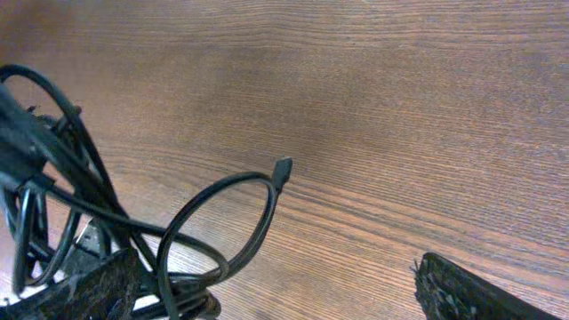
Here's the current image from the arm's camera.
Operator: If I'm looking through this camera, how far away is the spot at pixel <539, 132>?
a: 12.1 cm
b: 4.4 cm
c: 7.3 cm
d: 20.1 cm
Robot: d
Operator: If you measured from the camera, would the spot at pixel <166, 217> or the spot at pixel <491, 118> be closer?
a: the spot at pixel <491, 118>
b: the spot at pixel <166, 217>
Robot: a
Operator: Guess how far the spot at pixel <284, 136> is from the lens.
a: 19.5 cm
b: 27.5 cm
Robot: b
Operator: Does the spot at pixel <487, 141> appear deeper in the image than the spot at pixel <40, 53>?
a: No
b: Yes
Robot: a
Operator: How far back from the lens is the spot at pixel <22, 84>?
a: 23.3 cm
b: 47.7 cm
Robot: b
